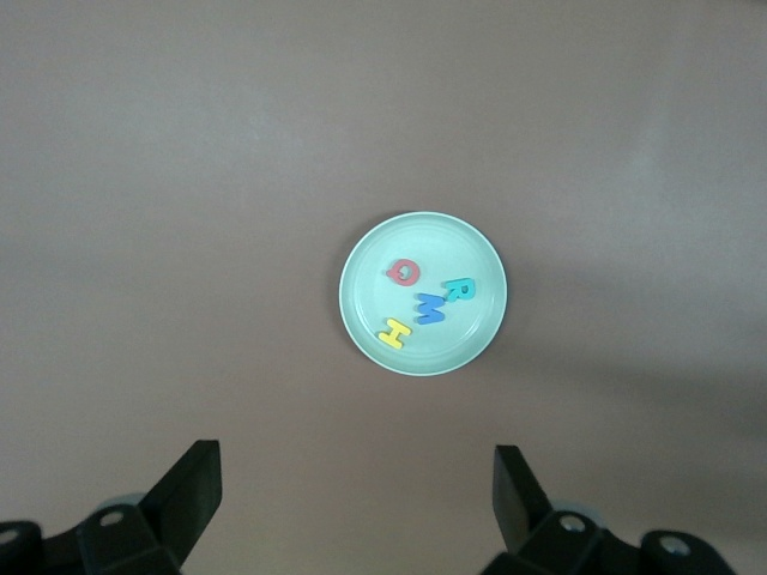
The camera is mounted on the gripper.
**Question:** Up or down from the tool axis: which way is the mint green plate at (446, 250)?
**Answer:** up

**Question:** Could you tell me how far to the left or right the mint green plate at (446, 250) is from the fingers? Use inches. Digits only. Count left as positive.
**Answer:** -3.2

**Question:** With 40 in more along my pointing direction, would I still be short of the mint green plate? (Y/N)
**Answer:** N

